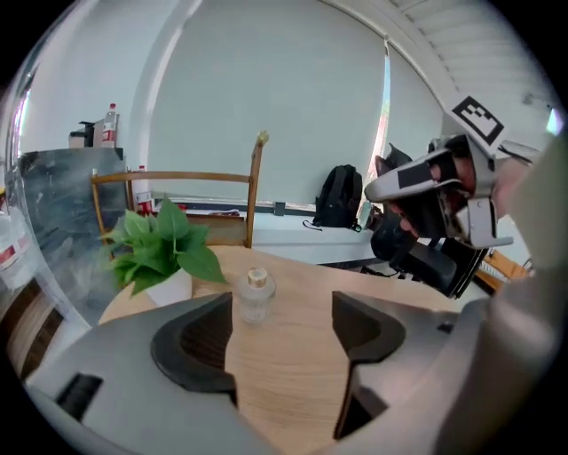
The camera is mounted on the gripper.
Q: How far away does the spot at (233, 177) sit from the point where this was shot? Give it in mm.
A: Depth: 391 millimetres.
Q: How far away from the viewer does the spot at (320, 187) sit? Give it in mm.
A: It's 1039 millimetres away.
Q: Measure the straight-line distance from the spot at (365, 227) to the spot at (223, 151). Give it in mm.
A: Best guess: 1286 millimetres.
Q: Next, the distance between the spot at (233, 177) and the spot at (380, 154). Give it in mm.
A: The distance is about 1402 millimetres.
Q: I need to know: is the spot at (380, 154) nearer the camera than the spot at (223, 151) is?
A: No
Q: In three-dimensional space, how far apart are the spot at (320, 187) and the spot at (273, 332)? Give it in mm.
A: About 1030 millimetres, straight-line.
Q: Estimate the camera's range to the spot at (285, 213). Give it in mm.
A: The depth is 1120 millimetres.
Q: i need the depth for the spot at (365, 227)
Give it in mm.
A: 1121 millimetres or so.
